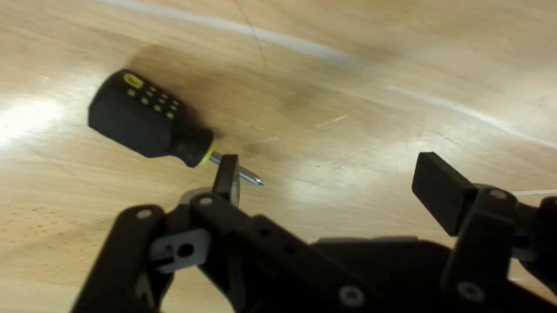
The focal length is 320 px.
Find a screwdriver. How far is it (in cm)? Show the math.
Location: (139, 117)
Opposite edges: (143, 155), (174, 96)
Apparent span = sqrt((174 - 143)^2 + (155 - 96)^2) = 67 px
True span ≈ 3.3 cm
Depth = focal length * true span / apparent span = 320 * 3.3 / 67 = 15.8 cm
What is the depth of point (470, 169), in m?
0.223
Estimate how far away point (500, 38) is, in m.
0.173
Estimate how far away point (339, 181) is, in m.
0.221
